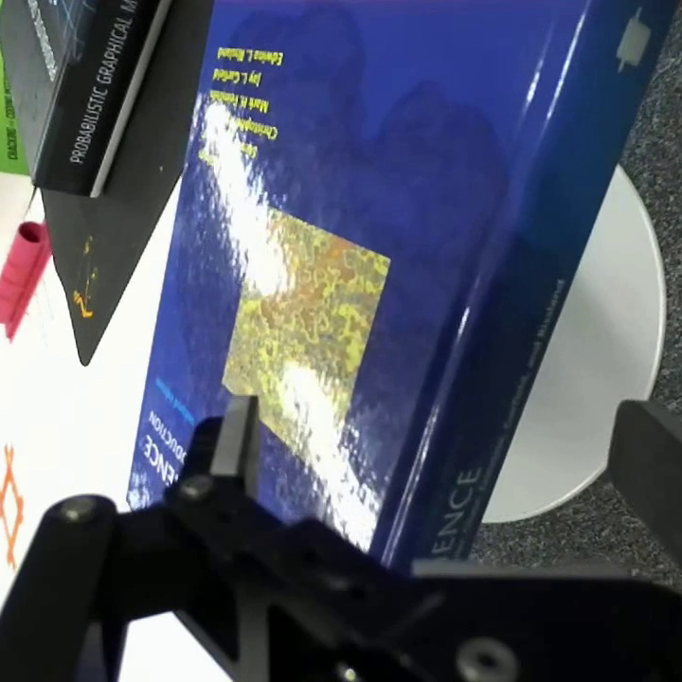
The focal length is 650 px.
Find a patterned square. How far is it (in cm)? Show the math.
Pixel: (314, 276)
Edge pixels: (270, 428), (326, 231)
Apparent span = √((326 − 270)² + (428 − 231)²) = 205 px
Physical span ≈ 7.3 cm
Depth = focal length × physical span ÷ apparent span = 650 × 7.3 ÷ 205 = 23.1 cm
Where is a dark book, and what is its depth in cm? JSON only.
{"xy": [78, 44], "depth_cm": 38.8}
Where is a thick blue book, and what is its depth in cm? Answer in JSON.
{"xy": [415, 121], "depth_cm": 18.1}
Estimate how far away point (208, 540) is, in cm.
10.0
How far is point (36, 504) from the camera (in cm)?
64.1
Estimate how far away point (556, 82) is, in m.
0.150
